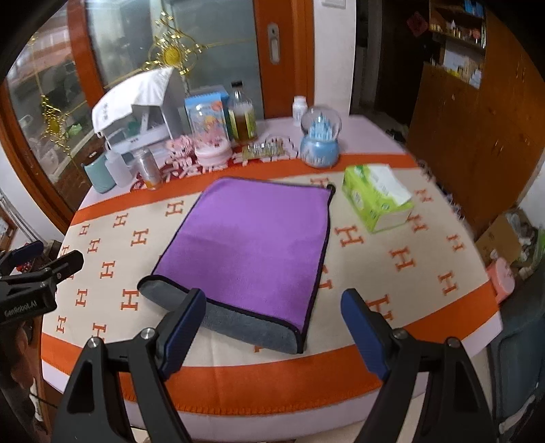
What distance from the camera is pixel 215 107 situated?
0.503 m

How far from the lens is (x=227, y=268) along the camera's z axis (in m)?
0.345

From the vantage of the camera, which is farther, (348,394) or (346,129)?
(346,129)

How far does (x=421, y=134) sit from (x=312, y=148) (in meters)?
1.972

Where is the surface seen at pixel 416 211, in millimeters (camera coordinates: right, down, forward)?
(329, -52, 397)

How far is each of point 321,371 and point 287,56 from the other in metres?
0.858

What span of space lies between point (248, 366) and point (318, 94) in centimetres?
84.5

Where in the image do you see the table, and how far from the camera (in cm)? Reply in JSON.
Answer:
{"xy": [426, 273], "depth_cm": 31.0}

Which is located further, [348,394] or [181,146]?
[181,146]

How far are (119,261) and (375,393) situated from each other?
1.772 ft

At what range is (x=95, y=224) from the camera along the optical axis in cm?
44.7

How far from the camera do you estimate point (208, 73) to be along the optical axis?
55.4cm

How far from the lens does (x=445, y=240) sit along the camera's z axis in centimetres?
34.5

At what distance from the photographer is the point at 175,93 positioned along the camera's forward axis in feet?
1.682

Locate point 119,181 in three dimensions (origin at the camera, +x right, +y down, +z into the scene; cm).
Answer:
(-49.0, -16.8, 51.7)

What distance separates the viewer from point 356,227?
0.382 m

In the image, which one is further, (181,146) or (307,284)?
(181,146)

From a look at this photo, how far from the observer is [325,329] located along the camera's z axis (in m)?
0.278
